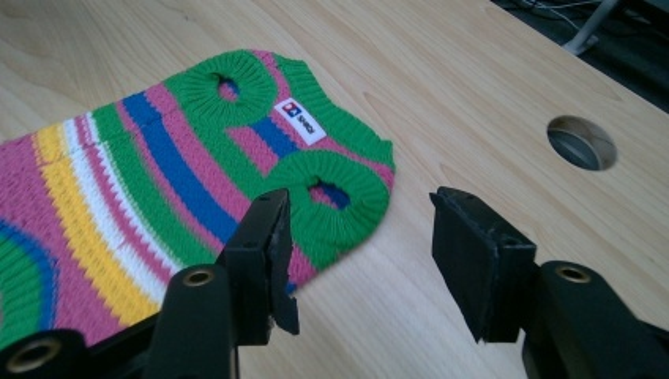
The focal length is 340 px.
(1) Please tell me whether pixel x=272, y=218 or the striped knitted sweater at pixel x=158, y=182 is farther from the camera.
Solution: I think the striped knitted sweater at pixel x=158, y=182.
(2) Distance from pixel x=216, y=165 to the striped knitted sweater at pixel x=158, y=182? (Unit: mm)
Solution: Roughly 32 mm in a straight line.
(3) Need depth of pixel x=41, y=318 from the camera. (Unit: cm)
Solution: Looks like 15.2 cm.
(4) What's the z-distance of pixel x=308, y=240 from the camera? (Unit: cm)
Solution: It's about 17.9 cm away.
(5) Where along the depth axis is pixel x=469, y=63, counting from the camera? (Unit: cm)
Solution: Its depth is about 27.4 cm.
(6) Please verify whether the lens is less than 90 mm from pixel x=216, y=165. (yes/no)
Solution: No.
